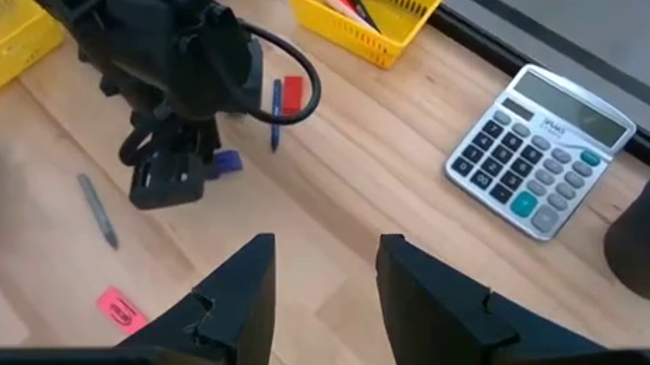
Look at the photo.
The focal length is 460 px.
Q1. How wide is the grey calculator where the fingers would close on it?
a) 25.6 cm
b) 11.8 cm
A1. b) 11.8 cm

